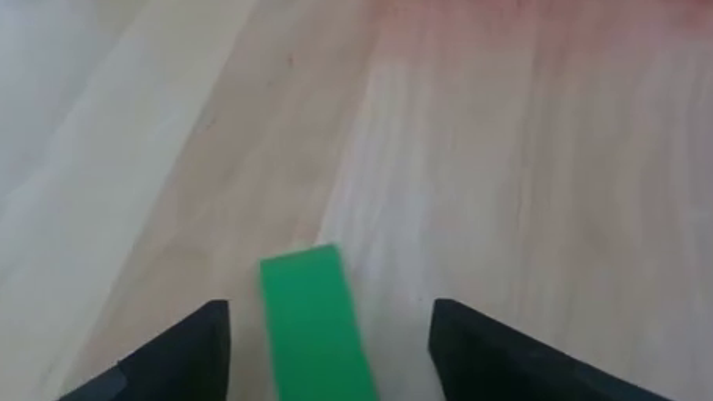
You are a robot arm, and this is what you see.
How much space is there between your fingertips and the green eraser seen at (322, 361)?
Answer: 1.0 cm
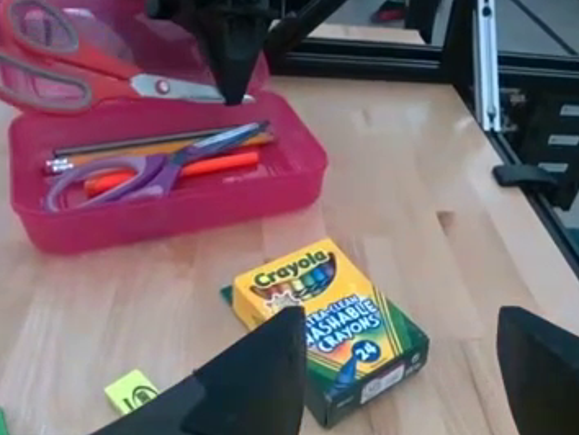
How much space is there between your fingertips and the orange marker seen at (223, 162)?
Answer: 35.4 cm
